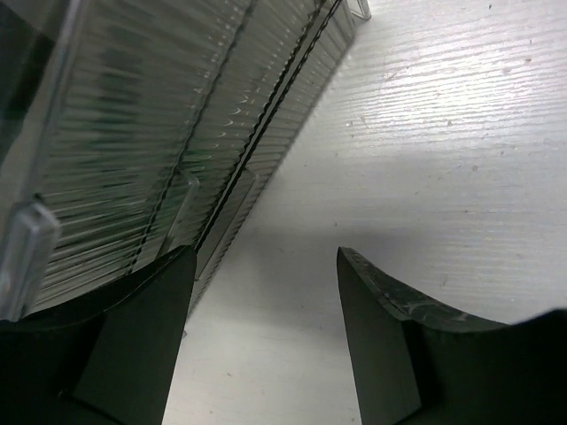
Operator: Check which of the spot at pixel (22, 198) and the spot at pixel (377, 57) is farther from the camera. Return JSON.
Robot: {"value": "spot at pixel (377, 57)"}
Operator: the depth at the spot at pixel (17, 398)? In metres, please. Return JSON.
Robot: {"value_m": 0.055}
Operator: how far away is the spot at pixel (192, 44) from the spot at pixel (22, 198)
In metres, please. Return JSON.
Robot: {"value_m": 0.057}
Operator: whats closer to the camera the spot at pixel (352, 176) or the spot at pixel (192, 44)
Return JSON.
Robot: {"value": "spot at pixel (192, 44)"}
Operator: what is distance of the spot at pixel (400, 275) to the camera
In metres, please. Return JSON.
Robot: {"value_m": 0.207}
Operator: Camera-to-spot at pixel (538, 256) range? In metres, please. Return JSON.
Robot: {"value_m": 0.180}
